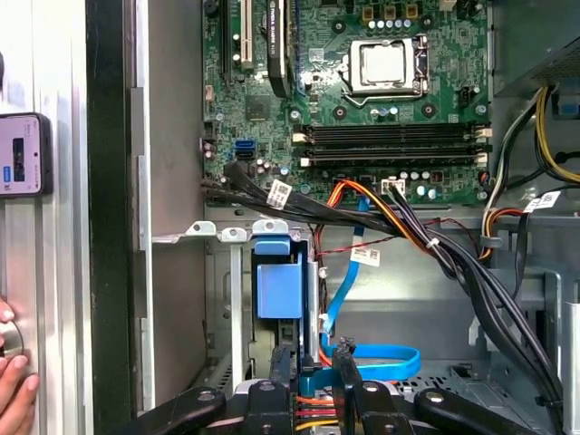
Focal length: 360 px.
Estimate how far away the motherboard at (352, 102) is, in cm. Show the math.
Real size ≈ 24.3 cm
Edges: (204, 102), (488, 102)
Apparent size = 488 - 204 = 284 px
Distance from the camera = focal length × real size / apparent size = 360 × 24.3 / 284 = 30.8 cm
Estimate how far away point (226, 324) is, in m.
0.330
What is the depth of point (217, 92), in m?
0.316
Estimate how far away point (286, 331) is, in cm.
17.9
